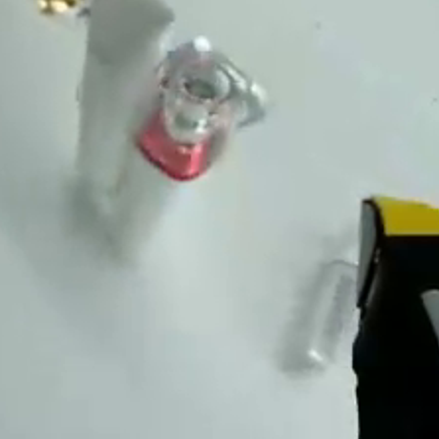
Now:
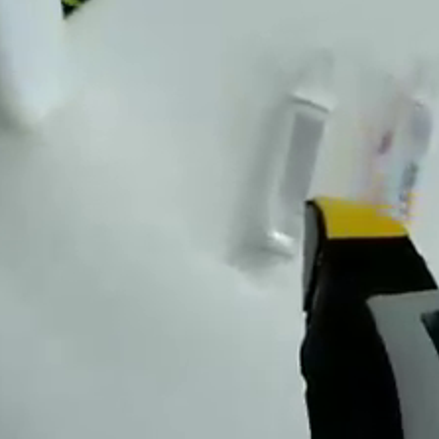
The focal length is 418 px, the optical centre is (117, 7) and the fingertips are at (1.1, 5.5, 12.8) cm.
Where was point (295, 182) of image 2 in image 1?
[335, 325]
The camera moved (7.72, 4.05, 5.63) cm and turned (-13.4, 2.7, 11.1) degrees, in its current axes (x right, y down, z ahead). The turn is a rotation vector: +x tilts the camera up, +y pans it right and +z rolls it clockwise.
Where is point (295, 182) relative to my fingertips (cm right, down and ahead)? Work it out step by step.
Same point in image 1: (335, 325)
Lens distortion: too large to triangulate
Depth ≈ 20.1 cm
Right of the camera ≈ 9.8 cm
Down from the camera ≈ 9.7 cm
From the fingertips = (right, down, depth) - fingertips = (9.8, 9.7, 20.1) - (1.1, 5.5, 12.8) = (8.7, 4.2, 7.3) cm
If I closed now, would that point be between the fingertips? no
